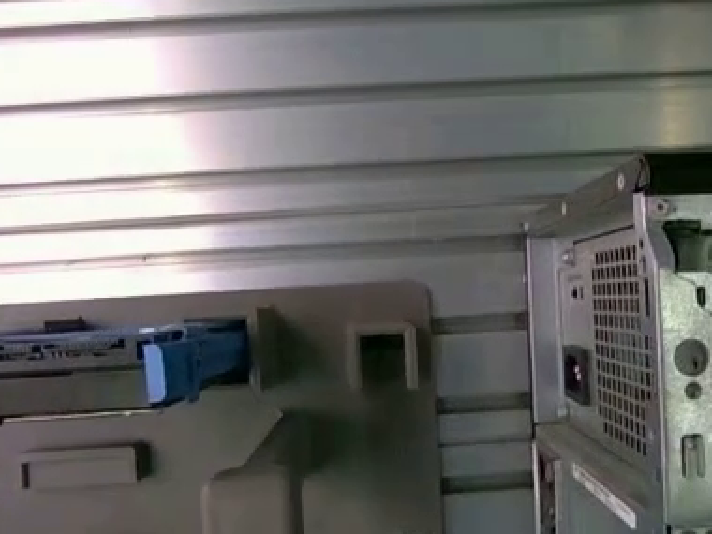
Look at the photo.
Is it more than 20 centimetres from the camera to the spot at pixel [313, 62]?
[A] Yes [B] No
[A] Yes

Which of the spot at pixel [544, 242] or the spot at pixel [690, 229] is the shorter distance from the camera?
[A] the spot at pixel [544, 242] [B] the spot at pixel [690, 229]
[B] the spot at pixel [690, 229]

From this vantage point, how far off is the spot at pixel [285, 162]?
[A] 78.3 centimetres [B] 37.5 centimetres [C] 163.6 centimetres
[B] 37.5 centimetres

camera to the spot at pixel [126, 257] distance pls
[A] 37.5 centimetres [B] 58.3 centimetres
[A] 37.5 centimetres

